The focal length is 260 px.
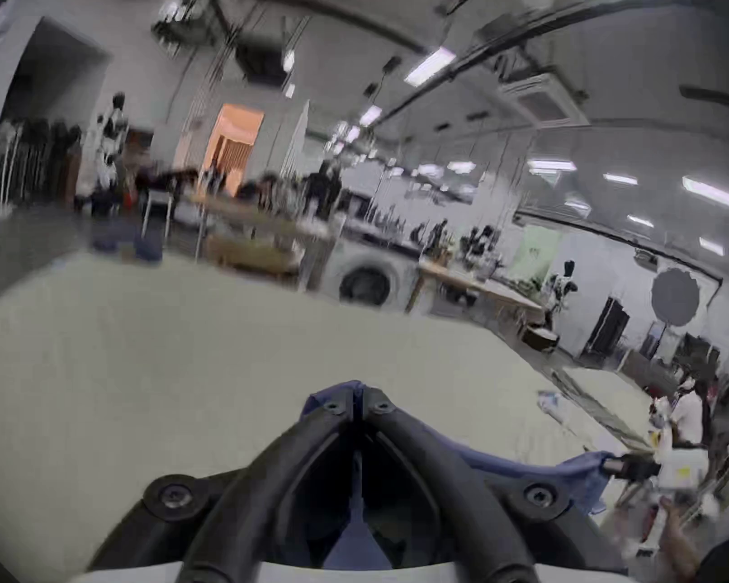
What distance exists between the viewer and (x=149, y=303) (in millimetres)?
526

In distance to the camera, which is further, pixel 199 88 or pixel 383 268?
pixel 199 88

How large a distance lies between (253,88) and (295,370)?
6.83 metres

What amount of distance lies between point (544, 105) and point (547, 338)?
11.431 ft

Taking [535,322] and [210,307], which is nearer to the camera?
[210,307]

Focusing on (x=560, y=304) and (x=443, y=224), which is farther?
(x=443, y=224)

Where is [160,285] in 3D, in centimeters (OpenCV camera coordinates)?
(-61.8, -1.1, 62.0)

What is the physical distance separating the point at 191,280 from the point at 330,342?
517 mm

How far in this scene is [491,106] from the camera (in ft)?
18.29

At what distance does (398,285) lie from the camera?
5.823 ft

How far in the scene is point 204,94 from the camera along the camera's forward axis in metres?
3.90

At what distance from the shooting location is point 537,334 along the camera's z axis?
356.3cm

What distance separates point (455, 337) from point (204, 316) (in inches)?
42.27

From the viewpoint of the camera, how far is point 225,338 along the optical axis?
0.58 meters

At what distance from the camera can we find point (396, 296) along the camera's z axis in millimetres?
1813

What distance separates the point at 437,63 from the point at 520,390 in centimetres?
411.6

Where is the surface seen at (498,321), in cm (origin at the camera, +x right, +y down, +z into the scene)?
(260.8, 61.3, 460.1)

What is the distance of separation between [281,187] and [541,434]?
1855 millimetres

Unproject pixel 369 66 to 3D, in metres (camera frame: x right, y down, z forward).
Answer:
(0.235, -6.671, 5.720)

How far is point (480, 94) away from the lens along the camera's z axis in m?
5.23

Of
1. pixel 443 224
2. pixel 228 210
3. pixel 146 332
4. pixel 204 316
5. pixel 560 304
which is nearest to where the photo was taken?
pixel 146 332

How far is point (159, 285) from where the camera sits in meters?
0.62

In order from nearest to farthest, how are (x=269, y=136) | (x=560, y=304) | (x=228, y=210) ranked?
(x=228, y=210) → (x=560, y=304) → (x=269, y=136)
